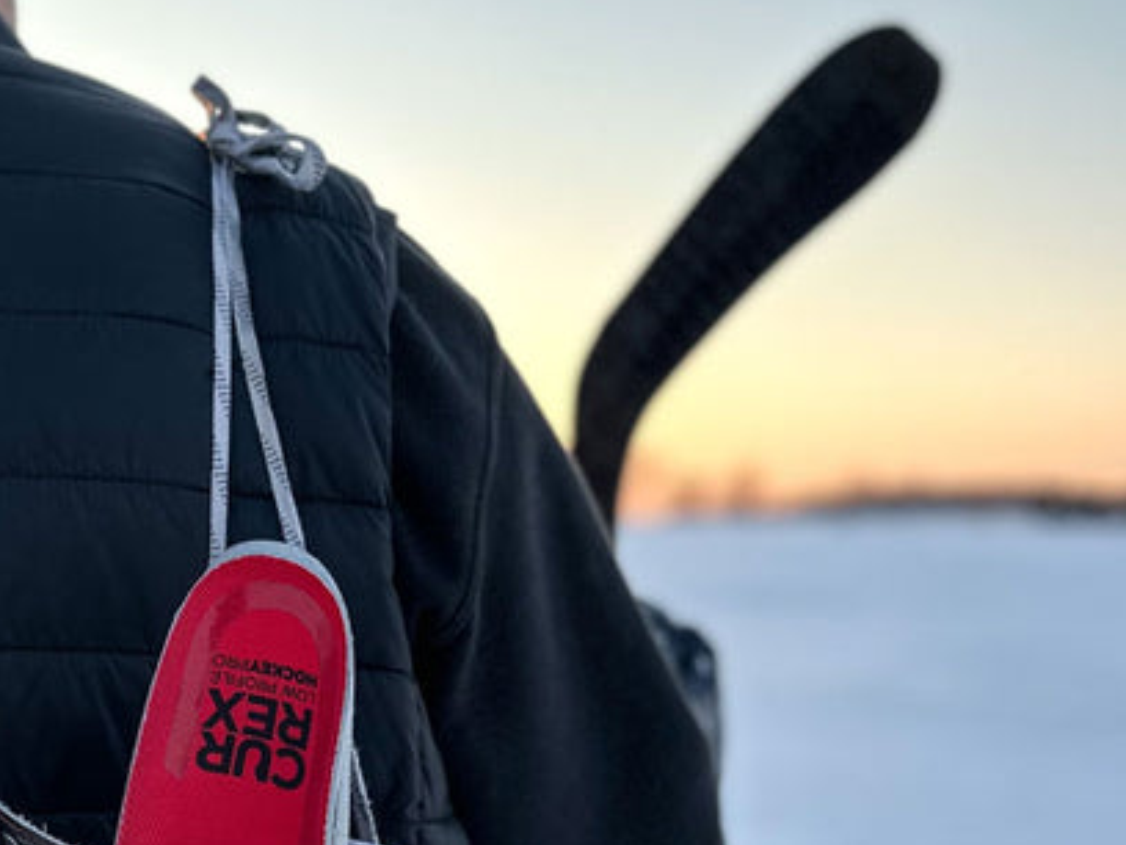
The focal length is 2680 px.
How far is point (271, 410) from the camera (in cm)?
104.9
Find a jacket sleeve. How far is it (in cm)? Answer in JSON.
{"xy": [547, 691], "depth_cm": 116.6}
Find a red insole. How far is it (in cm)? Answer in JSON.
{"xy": [235, 816], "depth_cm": 101.3}
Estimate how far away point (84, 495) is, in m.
1.025
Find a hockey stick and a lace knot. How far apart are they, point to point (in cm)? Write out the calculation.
Hockey stick: at (752, 233), depth ~ 131.3 cm
Lace knot: at (260, 142), depth ~ 106.1 cm
Offset in the image plane ~ 23.7 cm
Depth offset = 131.3 - 106.1 = 25.2 cm
Straight-line distance = sqrt(offset in the image plane**2 + depth offset**2) = sqrt(23.7**2 + 25.2**2) = 34.6 cm
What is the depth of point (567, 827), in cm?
119.3
